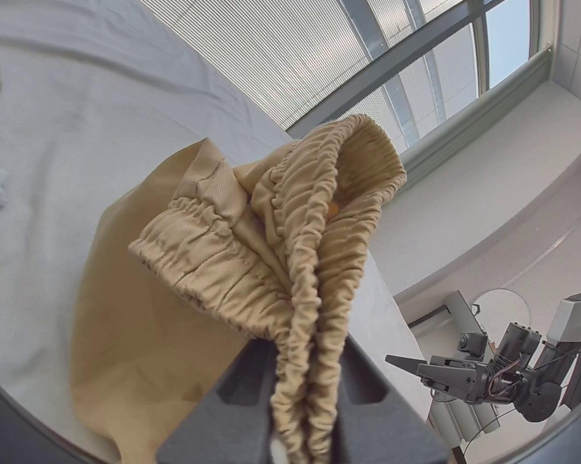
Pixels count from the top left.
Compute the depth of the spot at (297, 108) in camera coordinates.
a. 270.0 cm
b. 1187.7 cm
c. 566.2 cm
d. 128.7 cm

d. 128.7 cm

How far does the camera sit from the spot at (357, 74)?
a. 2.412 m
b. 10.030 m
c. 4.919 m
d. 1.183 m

d. 1.183 m

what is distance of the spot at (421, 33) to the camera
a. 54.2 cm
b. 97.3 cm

b. 97.3 cm

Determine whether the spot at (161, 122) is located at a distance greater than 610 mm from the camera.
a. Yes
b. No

b. No

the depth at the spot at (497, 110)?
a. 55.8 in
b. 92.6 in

a. 55.8 in

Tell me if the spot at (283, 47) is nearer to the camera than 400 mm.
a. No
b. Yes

a. No

